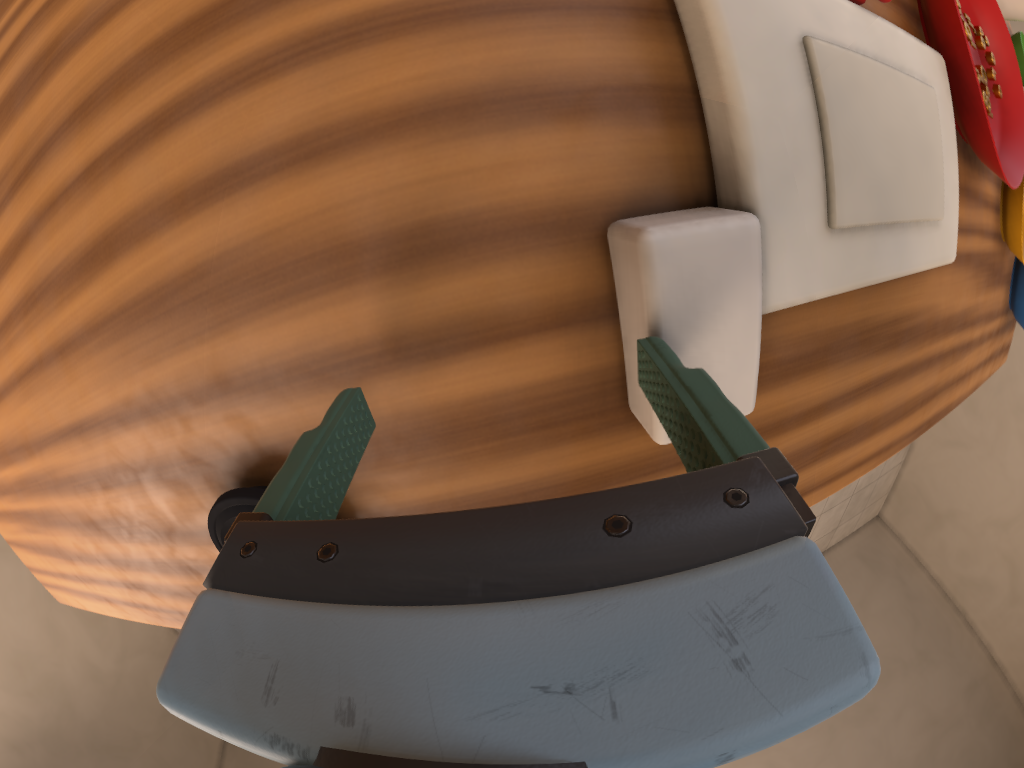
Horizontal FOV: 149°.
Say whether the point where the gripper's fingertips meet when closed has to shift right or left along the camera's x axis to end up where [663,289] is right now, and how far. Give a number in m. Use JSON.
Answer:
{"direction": "right", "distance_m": 0.062}

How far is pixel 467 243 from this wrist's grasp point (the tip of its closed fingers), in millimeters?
61

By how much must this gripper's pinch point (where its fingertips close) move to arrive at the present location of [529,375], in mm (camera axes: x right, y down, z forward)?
(14, -4, 36)

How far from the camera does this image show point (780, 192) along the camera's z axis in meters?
0.131

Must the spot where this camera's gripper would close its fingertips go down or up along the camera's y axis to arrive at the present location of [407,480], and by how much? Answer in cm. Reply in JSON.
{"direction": "down", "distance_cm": 5.3}

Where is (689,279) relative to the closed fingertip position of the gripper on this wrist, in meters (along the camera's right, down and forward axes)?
(0.073, -0.040, -0.018)

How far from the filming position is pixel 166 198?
120mm

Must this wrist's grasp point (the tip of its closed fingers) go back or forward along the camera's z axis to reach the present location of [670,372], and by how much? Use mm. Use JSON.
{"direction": "back", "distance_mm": 35}

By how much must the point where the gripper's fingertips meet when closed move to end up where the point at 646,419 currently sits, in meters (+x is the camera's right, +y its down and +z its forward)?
(0.068, 0.016, 0.023)

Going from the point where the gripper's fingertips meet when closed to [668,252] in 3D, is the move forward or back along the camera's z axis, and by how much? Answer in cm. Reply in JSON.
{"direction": "back", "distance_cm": 2.4}

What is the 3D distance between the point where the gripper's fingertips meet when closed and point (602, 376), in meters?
0.066

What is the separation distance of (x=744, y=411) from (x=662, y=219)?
0.100 m

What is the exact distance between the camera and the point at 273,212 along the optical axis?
13.6 centimetres

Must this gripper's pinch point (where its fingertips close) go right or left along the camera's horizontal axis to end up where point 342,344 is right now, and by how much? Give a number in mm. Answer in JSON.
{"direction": "left", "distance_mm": 73}

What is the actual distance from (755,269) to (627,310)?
0.059 meters

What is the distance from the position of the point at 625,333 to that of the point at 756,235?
0.243 ft

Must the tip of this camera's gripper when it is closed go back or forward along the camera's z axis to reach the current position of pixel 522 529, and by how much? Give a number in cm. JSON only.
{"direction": "back", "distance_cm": 9.2}

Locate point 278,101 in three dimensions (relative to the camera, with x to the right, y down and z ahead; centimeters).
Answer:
(-9.8, -11.9, 11.4)

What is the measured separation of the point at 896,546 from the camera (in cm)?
174.4

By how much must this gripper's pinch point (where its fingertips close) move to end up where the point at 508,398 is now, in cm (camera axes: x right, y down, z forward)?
(0.4, 0.7, 4.0)
